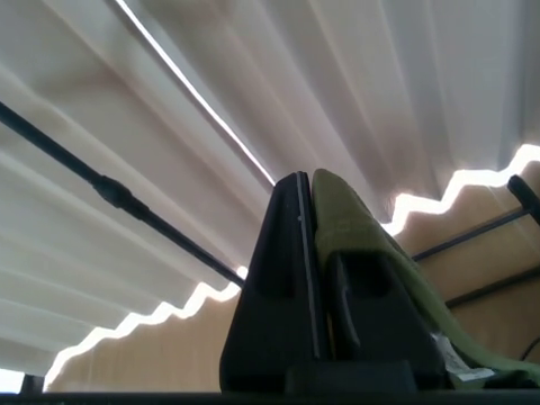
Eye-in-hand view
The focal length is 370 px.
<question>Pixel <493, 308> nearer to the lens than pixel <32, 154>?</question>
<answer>No.</answer>
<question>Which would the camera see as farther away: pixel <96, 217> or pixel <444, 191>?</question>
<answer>Pixel <444, 191>.</answer>
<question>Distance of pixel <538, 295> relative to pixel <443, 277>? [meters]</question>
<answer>Approximately 0.234 meters.</answer>
